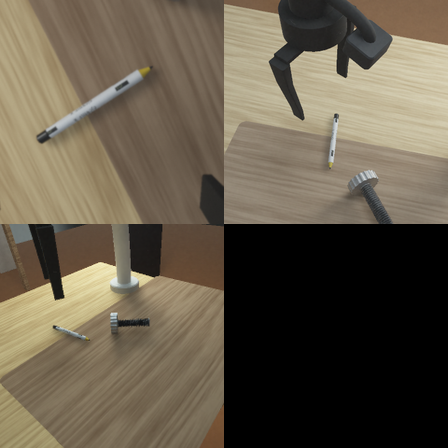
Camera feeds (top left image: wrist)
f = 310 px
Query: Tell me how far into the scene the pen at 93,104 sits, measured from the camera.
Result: 0.254 m
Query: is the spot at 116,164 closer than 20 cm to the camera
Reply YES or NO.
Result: NO
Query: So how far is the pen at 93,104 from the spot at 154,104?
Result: 0.052 m
